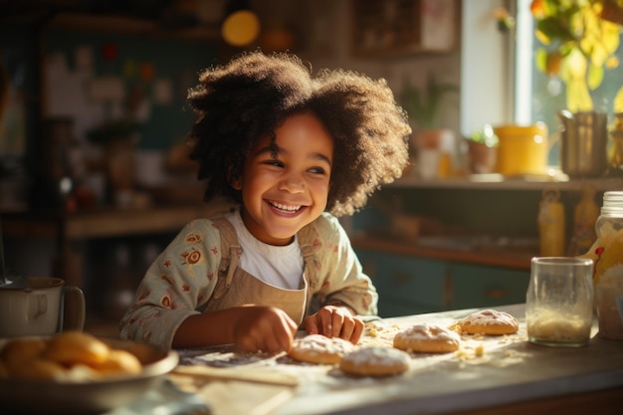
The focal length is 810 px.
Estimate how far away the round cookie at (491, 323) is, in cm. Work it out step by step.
Edge pixels: (456, 323), (518, 323)
Actual size ≈ 10.4 cm
Size in the image = 518 - 456 = 62 px
Distance = focal length * actual size / size in the image = 810 * 10.4 / 62 = 135.9 cm
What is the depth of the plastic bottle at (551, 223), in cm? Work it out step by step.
Edge pixels: (551, 189), (551, 256)
Actual size ≈ 22.5 cm
Size in the image = 256 - 189 = 67 px
Distance = focal length * actual size / size in the image = 810 * 22.5 / 67 = 272.0 cm
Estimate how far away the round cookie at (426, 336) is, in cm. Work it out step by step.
Edge pixels: (394, 337), (460, 340)
Actual size ≈ 10.1 cm
Size in the image = sqrt((460 - 394)^2 + (340 - 337)^2) = 66 px
Distance = focal length * actual size / size in the image = 810 * 10.1 / 66 = 124.0 cm
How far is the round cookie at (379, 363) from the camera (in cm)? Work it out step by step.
Edge pixels: (340, 361), (410, 361)
Actual size ≈ 9.3 cm
Size in the image = 410 - 340 = 70 px
Distance = focal length * actual size / size in the image = 810 * 9.3 / 70 = 107.6 cm
